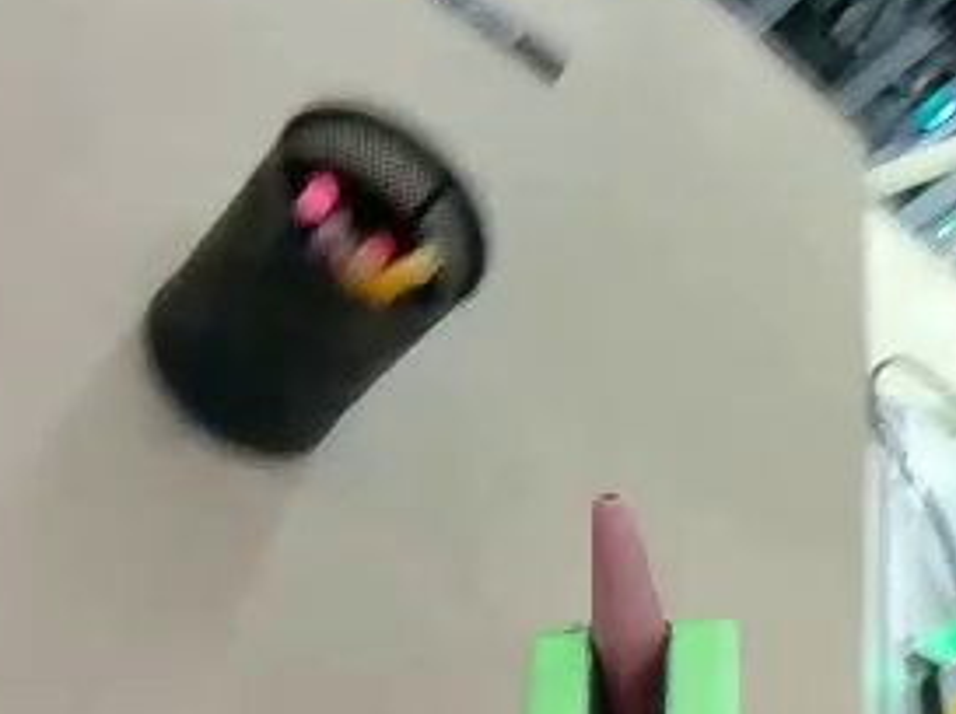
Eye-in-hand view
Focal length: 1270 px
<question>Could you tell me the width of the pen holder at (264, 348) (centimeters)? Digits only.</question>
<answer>7.2</answer>
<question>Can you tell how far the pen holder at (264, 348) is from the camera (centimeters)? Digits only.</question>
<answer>39.7</answer>
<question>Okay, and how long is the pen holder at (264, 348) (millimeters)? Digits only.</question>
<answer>122</answer>
